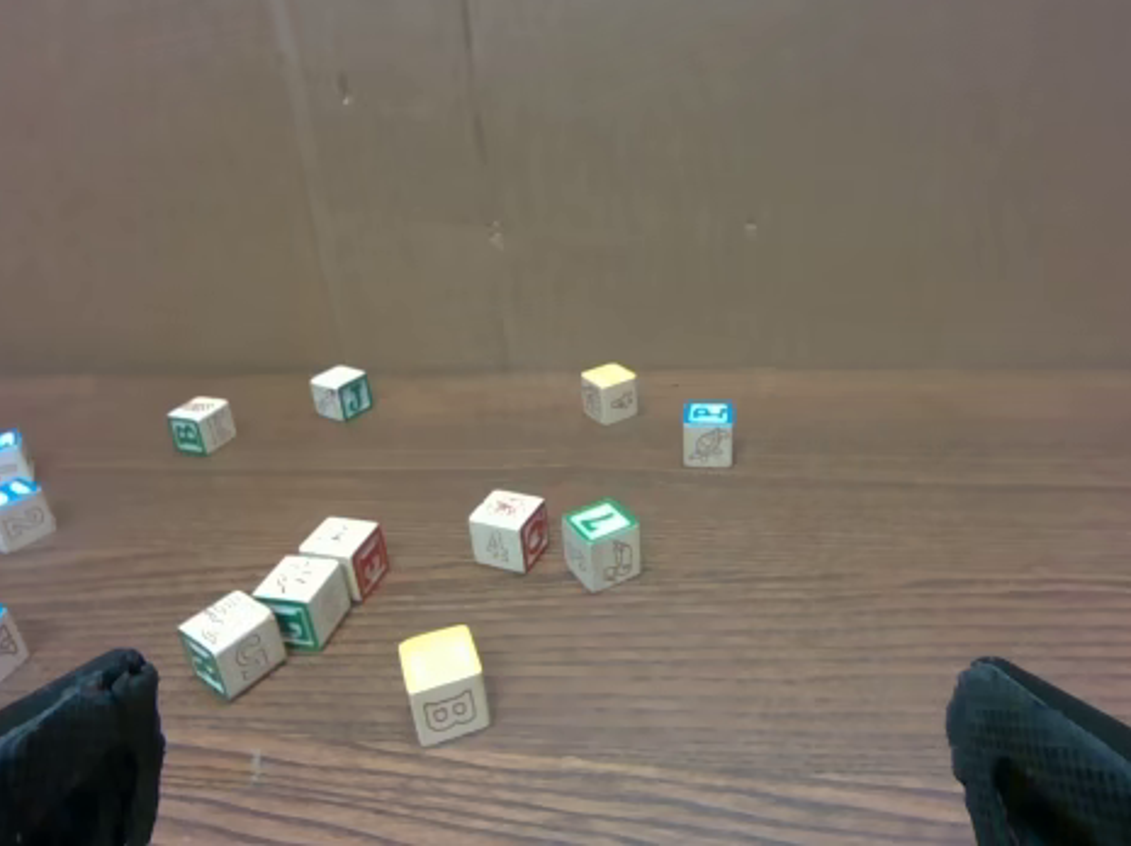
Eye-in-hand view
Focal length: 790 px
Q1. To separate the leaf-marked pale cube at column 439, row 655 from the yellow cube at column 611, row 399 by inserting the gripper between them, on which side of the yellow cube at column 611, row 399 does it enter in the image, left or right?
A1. left

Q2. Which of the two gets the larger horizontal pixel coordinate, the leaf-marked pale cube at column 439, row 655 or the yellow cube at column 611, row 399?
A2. the yellow cube

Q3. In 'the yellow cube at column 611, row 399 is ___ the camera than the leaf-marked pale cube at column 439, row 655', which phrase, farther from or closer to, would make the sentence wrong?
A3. closer to

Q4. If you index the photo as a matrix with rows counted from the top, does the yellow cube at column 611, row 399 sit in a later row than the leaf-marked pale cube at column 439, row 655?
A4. no

